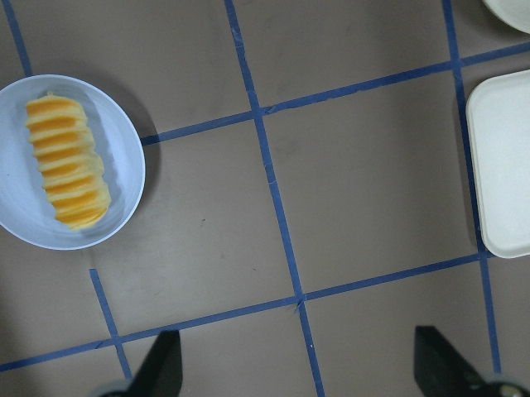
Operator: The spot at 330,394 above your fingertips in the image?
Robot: No.
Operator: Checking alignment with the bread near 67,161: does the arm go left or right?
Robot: Left.
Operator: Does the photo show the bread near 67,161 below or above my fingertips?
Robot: Above.
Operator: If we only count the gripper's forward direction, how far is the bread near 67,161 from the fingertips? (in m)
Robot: 0.270 metres.
